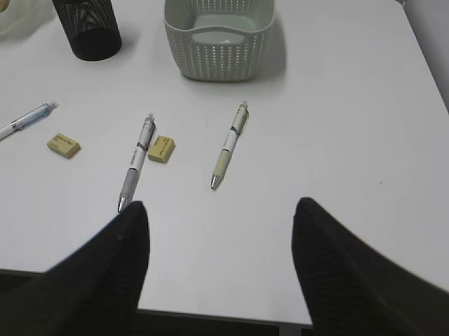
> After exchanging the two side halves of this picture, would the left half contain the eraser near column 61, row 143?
no
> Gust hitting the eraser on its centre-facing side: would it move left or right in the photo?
left
